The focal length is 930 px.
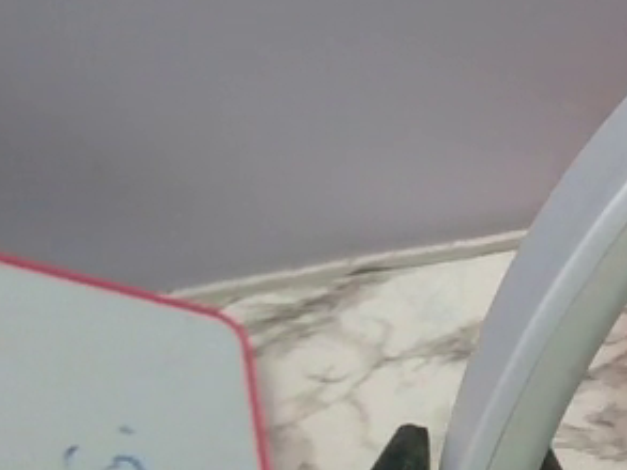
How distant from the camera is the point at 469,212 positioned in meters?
0.696

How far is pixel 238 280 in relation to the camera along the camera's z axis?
2.434ft

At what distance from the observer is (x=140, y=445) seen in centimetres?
55.6

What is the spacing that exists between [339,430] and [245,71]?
0.240m

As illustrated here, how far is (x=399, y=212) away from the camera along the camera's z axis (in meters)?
0.696

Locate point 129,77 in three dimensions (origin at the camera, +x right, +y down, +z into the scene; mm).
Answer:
(-105, -92, 605)

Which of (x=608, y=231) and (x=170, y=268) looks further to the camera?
(x=170, y=268)

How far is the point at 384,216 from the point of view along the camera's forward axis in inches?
27.50

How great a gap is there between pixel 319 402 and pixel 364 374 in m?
0.036

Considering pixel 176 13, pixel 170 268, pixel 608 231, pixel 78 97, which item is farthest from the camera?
pixel 170 268

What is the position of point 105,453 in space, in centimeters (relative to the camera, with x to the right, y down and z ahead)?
(-11.2, 12.2, 53.9)

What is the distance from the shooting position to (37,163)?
657 mm

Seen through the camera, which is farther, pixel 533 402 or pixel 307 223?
pixel 307 223

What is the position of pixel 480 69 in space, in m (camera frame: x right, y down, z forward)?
(0.107, -0.106, 0.596)

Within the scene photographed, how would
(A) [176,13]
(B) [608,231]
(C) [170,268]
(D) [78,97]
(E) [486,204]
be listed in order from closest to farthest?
(B) [608,231]
(A) [176,13]
(D) [78,97]
(E) [486,204]
(C) [170,268]

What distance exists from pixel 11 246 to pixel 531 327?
0.671 metres

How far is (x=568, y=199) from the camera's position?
9.3 centimetres

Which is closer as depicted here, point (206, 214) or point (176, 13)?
point (176, 13)

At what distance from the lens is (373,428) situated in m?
0.624

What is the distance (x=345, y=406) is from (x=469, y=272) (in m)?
0.140

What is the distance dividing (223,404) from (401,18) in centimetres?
26.5

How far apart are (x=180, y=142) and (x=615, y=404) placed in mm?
334

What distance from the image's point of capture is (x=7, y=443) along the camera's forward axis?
0.512 meters
